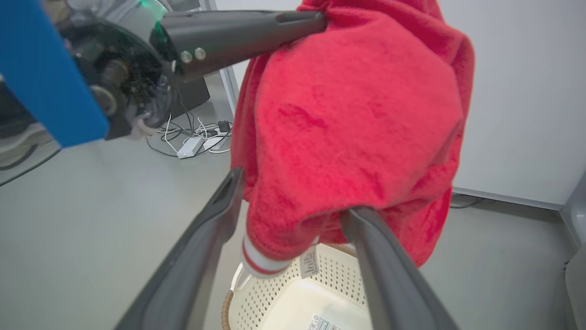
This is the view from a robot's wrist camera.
Pixel (64, 163) and pixel (518, 290) differ in depth, and the closer of them is pixel (518, 290).
Pixel (99, 312) and pixel (468, 303) differ in depth, and the closer of them is pixel (468, 303).
Pixel (521, 83) and pixel (460, 245) differ in depth, and the closer of them is pixel (521, 83).
